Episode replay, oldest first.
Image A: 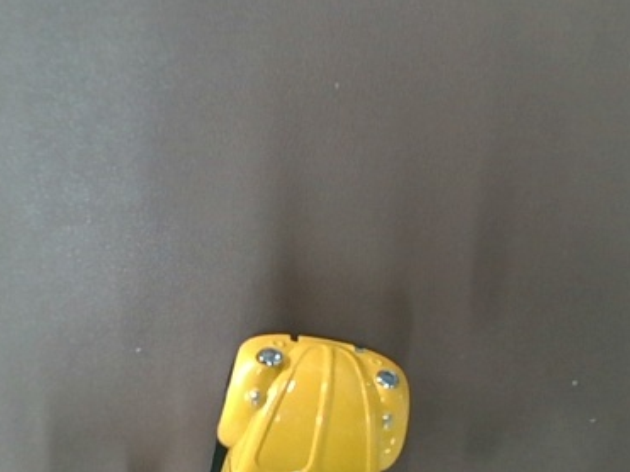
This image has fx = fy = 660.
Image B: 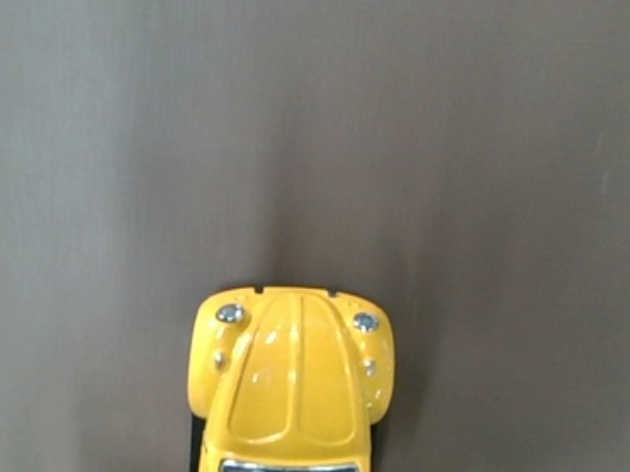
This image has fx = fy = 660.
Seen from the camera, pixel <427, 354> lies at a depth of 0.17 m.
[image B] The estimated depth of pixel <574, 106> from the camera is 0.16 m.
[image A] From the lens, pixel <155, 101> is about 0.17 m away.
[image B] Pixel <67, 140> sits 0.15 m from the camera.
